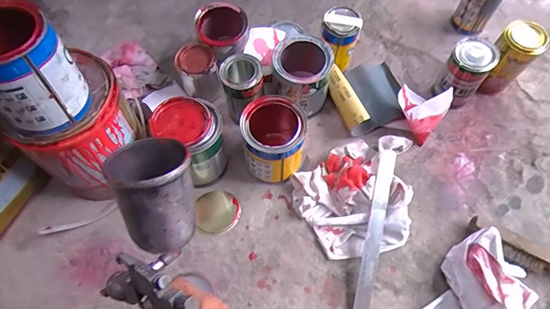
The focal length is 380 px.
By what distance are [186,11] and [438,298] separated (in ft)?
2.398

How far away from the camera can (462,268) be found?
1.913 ft

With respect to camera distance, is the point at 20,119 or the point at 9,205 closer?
the point at 20,119

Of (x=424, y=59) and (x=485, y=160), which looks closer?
(x=485, y=160)

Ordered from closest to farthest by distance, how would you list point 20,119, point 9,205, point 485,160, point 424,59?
point 20,119, point 9,205, point 485,160, point 424,59

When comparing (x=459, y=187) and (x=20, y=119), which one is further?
(x=459, y=187)

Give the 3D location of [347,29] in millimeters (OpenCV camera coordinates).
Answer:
(128, -223, 676)

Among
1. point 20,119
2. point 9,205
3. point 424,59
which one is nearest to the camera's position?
point 20,119

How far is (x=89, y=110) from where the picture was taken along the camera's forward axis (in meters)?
0.483

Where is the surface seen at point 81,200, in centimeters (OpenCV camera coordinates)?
(-32.5, 7.8, 63.9)

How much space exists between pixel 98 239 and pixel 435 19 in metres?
0.803

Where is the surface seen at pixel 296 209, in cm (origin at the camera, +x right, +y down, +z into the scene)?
(3.6, 9.4, 65.2)

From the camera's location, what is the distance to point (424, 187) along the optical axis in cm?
68.4

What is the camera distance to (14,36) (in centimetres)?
46.3

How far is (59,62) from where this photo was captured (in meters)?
0.410

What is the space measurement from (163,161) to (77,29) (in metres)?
0.518

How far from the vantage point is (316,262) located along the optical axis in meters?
0.615

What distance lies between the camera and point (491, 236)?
57.1 cm

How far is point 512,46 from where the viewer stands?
0.651m

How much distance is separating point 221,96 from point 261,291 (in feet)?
1.224

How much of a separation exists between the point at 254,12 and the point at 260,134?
332 millimetres

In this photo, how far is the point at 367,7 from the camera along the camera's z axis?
856 millimetres

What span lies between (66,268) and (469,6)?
0.871 m
